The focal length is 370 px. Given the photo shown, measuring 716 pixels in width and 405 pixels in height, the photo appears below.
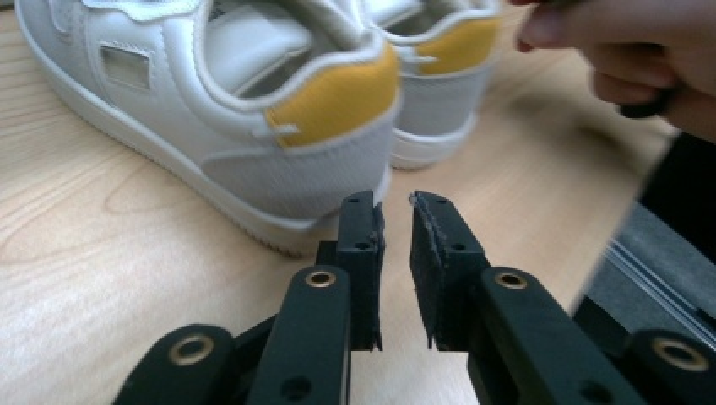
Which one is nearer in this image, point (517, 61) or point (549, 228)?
point (549, 228)

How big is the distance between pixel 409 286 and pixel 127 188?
107 mm

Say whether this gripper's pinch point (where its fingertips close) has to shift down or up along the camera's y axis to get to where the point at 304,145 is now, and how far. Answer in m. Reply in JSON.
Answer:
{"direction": "up", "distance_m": 0.023}

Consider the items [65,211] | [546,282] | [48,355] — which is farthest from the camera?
[546,282]

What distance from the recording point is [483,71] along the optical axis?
140 mm

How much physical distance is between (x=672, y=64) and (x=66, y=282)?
0.802 feet

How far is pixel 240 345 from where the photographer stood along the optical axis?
6.4 centimetres

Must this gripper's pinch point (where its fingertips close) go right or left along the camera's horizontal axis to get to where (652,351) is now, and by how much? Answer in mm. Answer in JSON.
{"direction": "right", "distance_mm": 35}

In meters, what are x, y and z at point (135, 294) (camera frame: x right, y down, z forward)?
(-0.068, 0.028, 0.111)

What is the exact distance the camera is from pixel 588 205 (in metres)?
0.19

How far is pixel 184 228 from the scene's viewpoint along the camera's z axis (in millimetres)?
126

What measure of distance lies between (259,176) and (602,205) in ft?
0.58

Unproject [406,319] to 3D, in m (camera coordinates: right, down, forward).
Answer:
(0.017, 0.041, 0.128)

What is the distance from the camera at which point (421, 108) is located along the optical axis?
0.14m

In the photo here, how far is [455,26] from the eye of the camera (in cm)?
12.5

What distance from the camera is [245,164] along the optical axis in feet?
0.35

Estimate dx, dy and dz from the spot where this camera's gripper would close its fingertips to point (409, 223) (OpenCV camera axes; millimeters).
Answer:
(12, 1, 38)

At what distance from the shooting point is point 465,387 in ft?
0.40

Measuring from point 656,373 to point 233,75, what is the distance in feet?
0.39

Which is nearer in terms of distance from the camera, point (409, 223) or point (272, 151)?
point (272, 151)

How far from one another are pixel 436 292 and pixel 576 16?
15.5 cm

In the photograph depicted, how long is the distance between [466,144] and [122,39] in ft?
0.49

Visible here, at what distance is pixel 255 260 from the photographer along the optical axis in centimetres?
12.6

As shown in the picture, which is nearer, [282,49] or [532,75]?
[282,49]

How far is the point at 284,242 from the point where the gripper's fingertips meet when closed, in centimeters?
3.7

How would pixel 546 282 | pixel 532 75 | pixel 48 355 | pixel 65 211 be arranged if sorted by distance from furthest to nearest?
pixel 532 75
pixel 546 282
pixel 65 211
pixel 48 355

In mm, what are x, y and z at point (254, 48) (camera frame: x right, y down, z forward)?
(-32, -48, 112)
